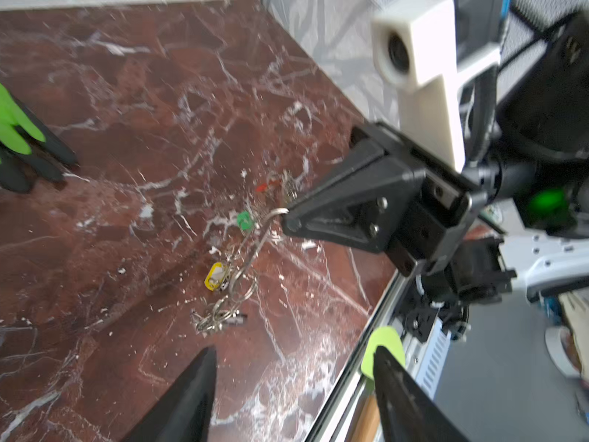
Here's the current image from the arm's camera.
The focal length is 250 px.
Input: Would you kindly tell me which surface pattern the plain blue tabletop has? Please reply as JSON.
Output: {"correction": "The tabletop is not plain blue; it is reddish-brown.", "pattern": "marble-like, with pale veins"}
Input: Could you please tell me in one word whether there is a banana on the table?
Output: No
Input: Determine whether the red key at pixel (261, 187) or the yellow key at pixel (215, 276) is closer to the camera.
Output: yellow key
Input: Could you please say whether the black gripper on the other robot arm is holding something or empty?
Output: Holding something
Input: how far away is the point at (56, 32) from the camera in this shot
In cm, please. Digits only.
Output: 38.9
Input: I want to know how far the yellow key at pixel (215, 276) is from the red key at pixel (261, 187). In cm, please. Digits only.
Output: 16.5
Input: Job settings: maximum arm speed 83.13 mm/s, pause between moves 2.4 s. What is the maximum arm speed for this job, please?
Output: 83.13 mm/s
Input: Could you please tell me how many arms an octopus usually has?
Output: An octopus usually has eight arms.
